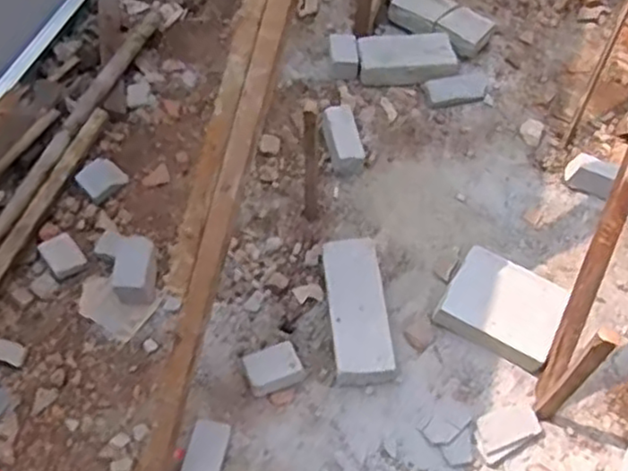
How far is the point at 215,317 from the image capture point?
1.59m

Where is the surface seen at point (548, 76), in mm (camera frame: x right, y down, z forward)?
(680, -461, 1968)

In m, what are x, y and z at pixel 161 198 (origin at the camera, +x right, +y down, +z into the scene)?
(-0.386, -0.094, 1.766)

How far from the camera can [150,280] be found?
1571 millimetres

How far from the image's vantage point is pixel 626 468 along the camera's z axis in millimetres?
1412

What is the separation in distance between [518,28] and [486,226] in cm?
71.3

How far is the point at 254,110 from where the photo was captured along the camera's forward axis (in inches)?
46.50

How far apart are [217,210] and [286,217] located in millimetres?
543

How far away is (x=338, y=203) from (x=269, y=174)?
7.59 inches

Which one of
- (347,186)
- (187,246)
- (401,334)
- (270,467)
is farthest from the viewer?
(347,186)

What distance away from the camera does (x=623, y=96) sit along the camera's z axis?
1.99 m

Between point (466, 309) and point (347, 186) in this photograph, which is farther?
point (347, 186)

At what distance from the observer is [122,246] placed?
1605mm

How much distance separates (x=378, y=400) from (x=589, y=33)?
51.78 inches

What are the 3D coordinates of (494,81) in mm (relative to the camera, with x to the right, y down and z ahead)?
(516, -440, 1953)

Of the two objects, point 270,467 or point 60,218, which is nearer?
point 270,467

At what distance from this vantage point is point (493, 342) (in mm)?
1525

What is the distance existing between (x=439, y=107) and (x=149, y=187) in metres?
0.81

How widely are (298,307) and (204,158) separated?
21.34 inches

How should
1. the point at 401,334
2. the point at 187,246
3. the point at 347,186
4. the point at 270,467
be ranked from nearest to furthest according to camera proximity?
the point at 187,246 < the point at 270,467 < the point at 401,334 < the point at 347,186

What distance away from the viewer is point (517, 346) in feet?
4.91

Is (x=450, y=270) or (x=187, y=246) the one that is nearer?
(x=187, y=246)

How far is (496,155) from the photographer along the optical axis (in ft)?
5.99
